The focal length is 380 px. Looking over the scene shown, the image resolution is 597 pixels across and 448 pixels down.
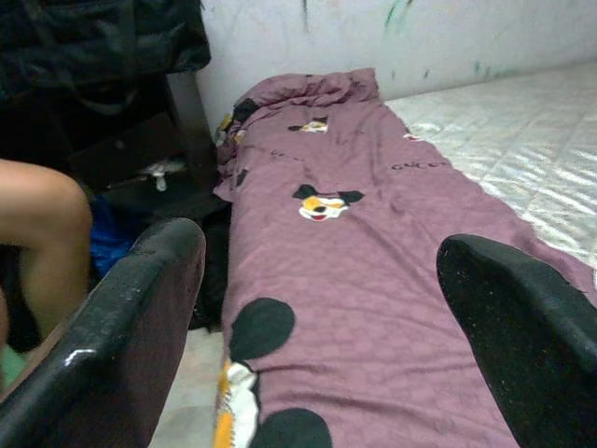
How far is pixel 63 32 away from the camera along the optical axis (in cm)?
81.6

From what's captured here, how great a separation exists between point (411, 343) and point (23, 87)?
97.0 centimetres

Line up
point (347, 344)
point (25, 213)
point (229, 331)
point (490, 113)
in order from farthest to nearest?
1. point (490, 113)
2. point (25, 213)
3. point (229, 331)
4. point (347, 344)

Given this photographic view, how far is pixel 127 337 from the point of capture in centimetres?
5.9

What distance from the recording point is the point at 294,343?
16.04 inches

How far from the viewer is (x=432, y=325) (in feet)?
1.29

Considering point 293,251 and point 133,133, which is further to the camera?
point 133,133

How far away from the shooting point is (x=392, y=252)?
52.0cm

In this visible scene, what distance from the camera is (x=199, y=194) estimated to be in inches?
42.40

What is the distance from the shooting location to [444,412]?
12.09 inches

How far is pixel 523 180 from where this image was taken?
0.68 m

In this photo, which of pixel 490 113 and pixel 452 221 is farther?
pixel 490 113

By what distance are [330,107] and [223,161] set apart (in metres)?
0.41

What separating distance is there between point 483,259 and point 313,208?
1.960ft

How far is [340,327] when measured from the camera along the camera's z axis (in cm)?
41.2

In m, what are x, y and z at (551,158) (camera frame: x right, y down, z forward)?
(0.490, -0.125, 0.730)

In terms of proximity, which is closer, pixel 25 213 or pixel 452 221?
pixel 452 221

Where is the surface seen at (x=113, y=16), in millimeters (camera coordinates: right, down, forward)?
(-400, -444, 817)

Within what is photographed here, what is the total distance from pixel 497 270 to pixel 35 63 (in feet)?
3.41

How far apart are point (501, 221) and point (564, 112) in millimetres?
627

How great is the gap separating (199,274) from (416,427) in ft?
0.91

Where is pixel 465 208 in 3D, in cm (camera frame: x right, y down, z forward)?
(25.4, -2.1, 57.7)

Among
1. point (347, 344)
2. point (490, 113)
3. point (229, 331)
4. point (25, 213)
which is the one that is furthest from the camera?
point (490, 113)
